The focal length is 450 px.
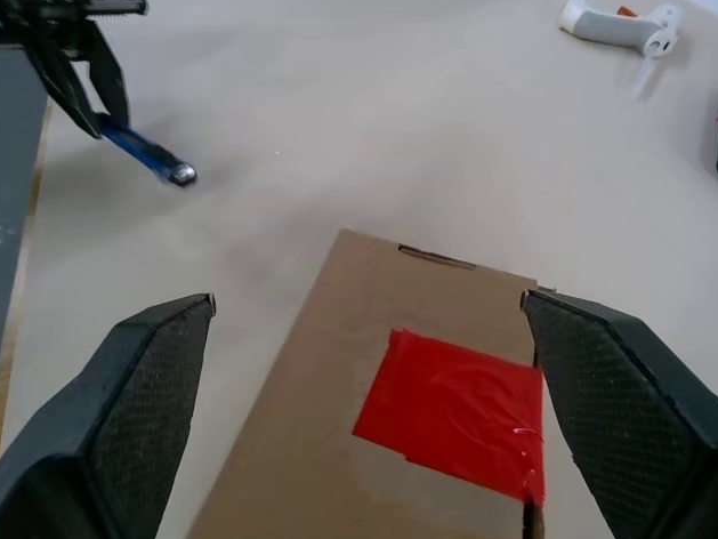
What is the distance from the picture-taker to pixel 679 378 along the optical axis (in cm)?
6.3

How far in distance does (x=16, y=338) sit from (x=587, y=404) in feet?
0.84

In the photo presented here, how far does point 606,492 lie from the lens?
0.07 metres

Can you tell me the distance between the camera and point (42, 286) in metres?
0.24

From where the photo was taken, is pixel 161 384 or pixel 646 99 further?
pixel 646 99

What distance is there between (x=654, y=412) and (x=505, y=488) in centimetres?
6.4

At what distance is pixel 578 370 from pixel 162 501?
7.5 cm

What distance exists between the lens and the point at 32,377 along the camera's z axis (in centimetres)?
21.2

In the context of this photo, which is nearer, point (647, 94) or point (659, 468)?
point (659, 468)

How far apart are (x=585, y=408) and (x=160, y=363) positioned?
7.2 centimetres

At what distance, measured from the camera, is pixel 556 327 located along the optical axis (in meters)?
0.09

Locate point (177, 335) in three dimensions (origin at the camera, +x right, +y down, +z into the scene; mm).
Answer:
(-33, 12, 81)

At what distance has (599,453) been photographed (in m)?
0.07

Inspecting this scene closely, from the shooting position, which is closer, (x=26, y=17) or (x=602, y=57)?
(x=26, y=17)

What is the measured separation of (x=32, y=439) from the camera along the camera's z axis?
0.06 m

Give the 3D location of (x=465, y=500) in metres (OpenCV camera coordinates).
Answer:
(0.027, 0.058, 0.113)

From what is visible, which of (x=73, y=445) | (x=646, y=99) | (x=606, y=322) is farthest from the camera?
(x=646, y=99)

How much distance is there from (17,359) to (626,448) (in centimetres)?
25.6

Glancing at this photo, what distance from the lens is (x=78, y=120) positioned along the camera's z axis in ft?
0.82

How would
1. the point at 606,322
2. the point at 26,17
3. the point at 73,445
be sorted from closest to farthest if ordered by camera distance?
the point at 73,445 < the point at 606,322 < the point at 26,17

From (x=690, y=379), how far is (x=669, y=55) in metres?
0.53

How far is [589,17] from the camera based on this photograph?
43.9cm

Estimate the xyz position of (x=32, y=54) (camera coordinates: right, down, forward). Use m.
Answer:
(-0.168, -0.111, 0.226)
